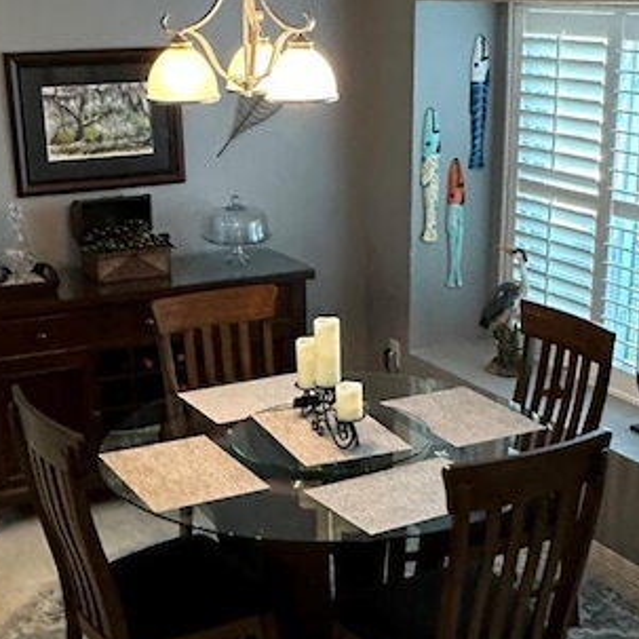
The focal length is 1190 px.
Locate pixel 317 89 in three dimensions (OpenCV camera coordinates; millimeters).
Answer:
(-3, -541, 2856)

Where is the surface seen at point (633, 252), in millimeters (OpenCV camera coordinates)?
(1155, -247, 4349)

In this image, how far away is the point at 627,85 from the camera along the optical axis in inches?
168

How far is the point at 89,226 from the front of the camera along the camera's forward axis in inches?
182

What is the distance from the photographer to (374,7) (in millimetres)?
5015

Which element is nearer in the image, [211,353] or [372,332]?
[211,353]

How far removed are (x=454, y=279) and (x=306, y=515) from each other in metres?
2.44

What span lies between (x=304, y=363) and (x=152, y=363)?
134 centimetres

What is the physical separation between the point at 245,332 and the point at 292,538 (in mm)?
1403

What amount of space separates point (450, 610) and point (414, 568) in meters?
1.20

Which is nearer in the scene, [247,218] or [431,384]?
[431,384]

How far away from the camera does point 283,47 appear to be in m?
2.89

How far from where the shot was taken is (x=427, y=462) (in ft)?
10.1

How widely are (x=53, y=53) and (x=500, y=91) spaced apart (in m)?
1.78

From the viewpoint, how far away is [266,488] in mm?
2949

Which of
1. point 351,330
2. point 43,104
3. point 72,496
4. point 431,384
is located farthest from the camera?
point 351,330

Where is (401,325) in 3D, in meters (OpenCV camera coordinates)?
(0.35, 0.03, 5.10)

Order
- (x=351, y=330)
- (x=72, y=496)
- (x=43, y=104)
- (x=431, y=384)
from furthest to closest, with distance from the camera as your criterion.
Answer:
(x=351, y=330), (x=43, y=104), (x=431, y=384), (x=72, y=496)

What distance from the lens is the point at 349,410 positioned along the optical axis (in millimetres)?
3188

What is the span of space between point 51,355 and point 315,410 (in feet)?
4.49

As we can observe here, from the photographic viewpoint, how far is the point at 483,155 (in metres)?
4.99

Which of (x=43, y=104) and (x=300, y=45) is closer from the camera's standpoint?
(x=300, y=45)

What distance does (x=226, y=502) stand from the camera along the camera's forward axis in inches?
113
